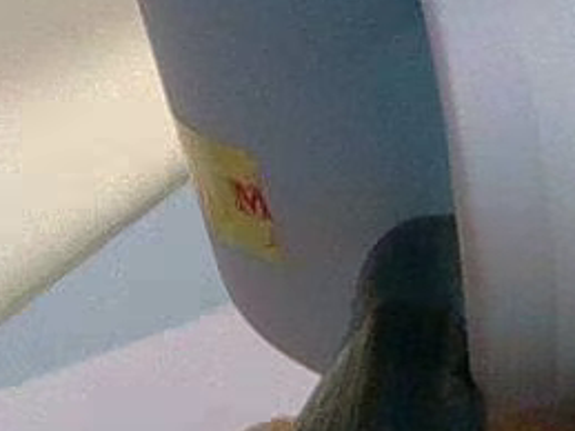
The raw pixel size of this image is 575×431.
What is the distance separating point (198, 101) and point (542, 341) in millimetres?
63

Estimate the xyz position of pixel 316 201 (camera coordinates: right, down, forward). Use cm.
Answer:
(0.4, -0.2, 10.9)

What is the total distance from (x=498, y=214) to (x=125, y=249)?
0.35 meters

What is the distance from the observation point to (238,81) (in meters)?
0.10

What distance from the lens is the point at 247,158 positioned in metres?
0.11

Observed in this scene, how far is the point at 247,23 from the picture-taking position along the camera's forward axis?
9.8 cm

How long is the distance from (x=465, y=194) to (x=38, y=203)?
36.6 cm

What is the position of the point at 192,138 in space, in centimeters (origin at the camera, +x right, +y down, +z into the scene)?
(-1.2, -1.0, 12.3)

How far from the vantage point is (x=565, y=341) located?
6.3cm

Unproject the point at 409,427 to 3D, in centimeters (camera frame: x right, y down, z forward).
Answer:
(0.8, 1.4, 6.0)

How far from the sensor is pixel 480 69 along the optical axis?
63 mm

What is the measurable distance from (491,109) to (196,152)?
0.07 m

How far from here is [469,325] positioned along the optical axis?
6.4 cm

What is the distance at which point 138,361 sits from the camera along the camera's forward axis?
33.8 cm

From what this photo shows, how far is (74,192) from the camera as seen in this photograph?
0.43 m

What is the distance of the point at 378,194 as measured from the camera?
4.08 inches

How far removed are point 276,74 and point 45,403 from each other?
24.6cm
